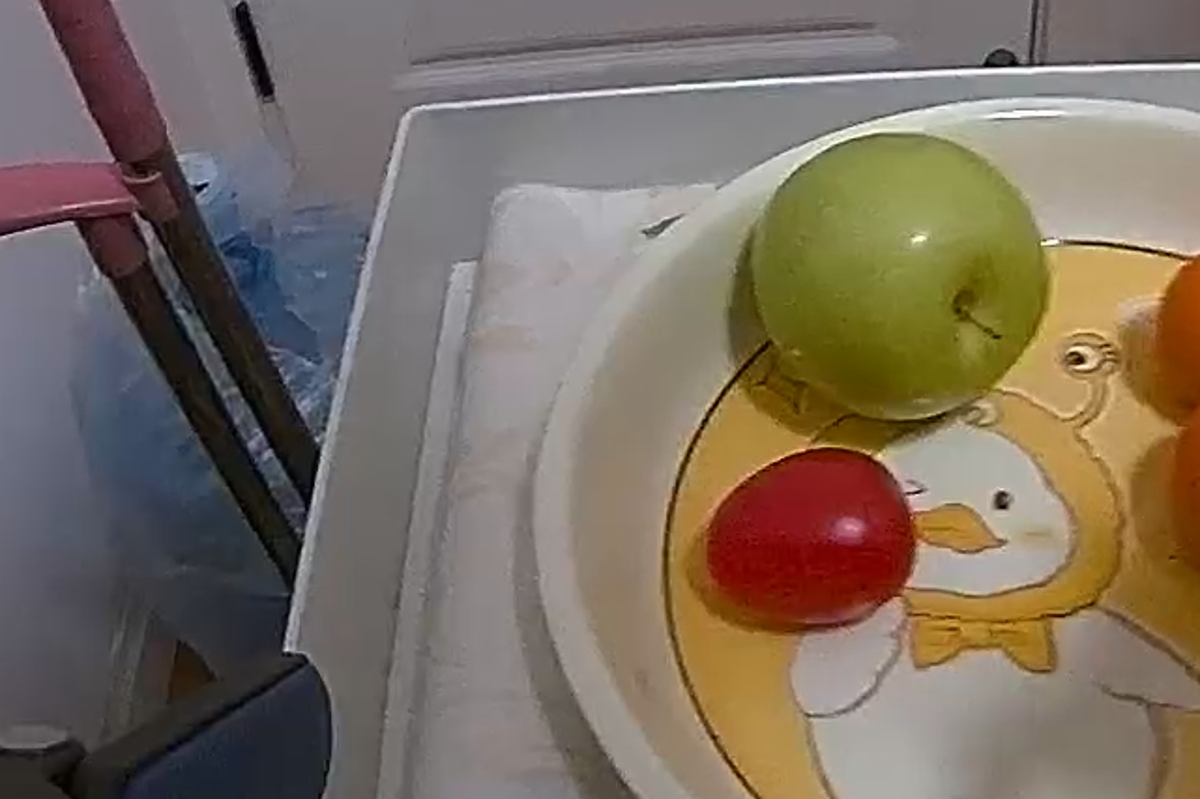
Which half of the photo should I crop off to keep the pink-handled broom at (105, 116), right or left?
Right

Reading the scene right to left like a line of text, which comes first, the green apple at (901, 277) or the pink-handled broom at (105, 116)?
The green apple

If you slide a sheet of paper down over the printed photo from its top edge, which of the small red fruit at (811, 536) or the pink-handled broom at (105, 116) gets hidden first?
The pink-handled broom

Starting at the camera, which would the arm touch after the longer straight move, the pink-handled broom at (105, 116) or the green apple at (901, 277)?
The pink-handled broom

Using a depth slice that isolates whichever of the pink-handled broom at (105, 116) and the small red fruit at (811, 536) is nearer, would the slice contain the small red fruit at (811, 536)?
Yes

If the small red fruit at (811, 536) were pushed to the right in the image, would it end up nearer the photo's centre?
No

